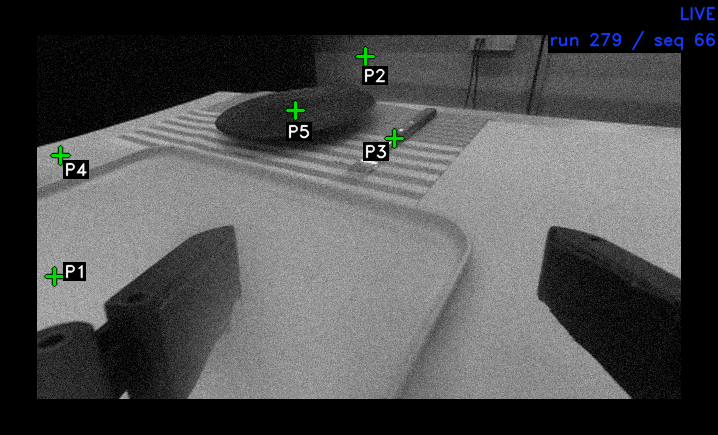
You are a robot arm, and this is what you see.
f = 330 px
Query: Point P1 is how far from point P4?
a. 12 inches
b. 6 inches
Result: a. 12 inches
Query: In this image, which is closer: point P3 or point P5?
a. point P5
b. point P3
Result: b. point P3
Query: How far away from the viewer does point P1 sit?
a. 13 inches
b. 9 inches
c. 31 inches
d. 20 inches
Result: b. 9 inches
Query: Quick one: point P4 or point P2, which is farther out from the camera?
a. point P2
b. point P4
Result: a. point P2
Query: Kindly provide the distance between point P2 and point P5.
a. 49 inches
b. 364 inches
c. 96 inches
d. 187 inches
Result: a. 49 inches
